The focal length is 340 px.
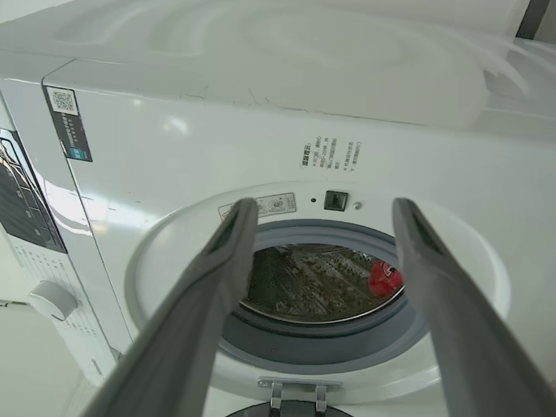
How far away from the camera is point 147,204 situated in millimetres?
341

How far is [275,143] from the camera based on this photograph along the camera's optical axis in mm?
283

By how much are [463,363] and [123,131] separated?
29.4 centimetres

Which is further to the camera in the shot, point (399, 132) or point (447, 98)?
point (447, 98)

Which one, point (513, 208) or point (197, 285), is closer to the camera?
point (197, 285)

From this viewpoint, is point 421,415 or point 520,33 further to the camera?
point 520,33

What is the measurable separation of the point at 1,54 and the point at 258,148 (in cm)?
23.0

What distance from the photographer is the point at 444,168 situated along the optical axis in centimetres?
28.1

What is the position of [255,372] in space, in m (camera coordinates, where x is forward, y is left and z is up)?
(0.596, 0.036, -0.273)

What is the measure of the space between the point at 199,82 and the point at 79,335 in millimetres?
438

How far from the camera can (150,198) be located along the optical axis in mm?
336

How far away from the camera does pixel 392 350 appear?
0.521 meters

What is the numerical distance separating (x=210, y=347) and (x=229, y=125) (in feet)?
0.730

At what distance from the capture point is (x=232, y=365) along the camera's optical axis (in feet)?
1.923

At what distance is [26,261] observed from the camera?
44.3 centimetres

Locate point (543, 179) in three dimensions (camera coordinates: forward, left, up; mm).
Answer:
(280, -238, 25)

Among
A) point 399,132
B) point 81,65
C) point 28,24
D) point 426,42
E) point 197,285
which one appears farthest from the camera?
point 426,42

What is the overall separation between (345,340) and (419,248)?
563mm

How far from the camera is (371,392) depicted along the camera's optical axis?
601 mm

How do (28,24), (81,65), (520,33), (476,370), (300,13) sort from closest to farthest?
(476,370), (81,65), (28,24), (300,13), (520,33)

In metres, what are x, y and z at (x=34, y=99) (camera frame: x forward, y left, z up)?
(0.283, 0.191, 0.086)

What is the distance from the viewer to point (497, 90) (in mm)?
349

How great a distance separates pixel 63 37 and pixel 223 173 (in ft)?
0.682
